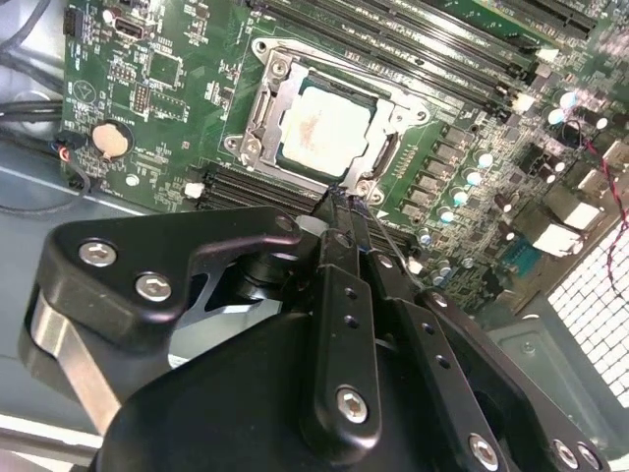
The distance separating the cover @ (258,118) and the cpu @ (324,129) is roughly 4 cm.
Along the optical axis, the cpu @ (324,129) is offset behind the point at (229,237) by 12 cm.
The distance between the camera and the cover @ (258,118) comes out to 21 cm.
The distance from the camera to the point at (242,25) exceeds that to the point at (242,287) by 9 cm.
